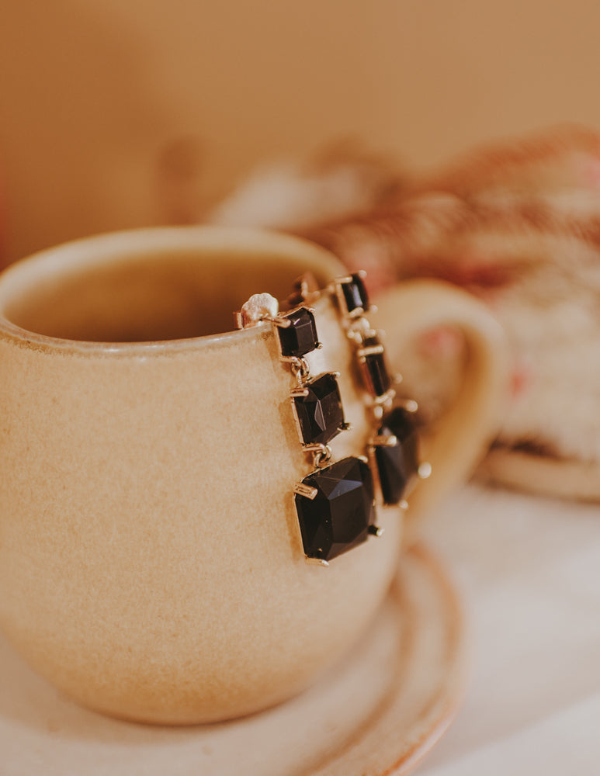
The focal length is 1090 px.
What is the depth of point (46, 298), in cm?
24.0
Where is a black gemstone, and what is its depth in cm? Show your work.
Position in the image: (336, 509)
Edges: (317, 557), (356, 458)
Size in pixels = sqrt((356 - 317)^2 + (557 - 458)^2) = 106 px
Physical size: about 2.0 cm
Depth = focal length * physical size / size in pixels = 1090 * 2.0 / 106 = 20.6 cm
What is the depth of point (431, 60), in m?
0.325
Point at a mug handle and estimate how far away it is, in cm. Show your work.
Position in the image: (476, 384)
Edges: (437, 282), (463, 479)
Size in pixels = sqrt((463 - 437)^2 + (479 - 282)^2) = 199 px
Physical size: about 4.7 cm
Depth = focal length * physical size / size in pixels = 1090 * 4.7 / 199 = 25.7 cm
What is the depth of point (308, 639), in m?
0.211
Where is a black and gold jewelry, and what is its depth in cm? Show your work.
Position in the image: (324, 420)
Edges: (305, 282), (361, 543)
Size in pixels = sqrt((361 - 305)^2 + (543 - 282)^2) = 267 px
Physical size: about 5.0 cm
Depth = focal length * physical size / size in pixels = 1090 * 5.0 / 267 = 20.4 cm
